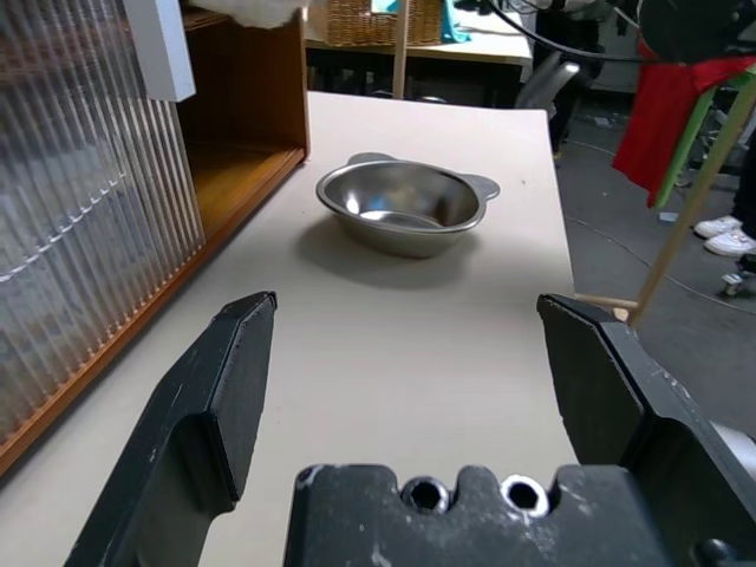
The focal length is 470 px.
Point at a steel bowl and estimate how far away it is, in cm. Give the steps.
Pixel: (410, 209)
Opposite edges: (316, 188), (476, 224)
Apparent size = √((476 − 316)² + (224 − 188)²) = 164 px
True size ≈ 13.8 cm
Distance from the camera = focal length × true size / apparent size = 470 × 13.8 / 164 = 39.5 cm
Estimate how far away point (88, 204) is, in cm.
24.1
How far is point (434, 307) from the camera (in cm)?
33.0
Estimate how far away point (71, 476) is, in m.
0.218
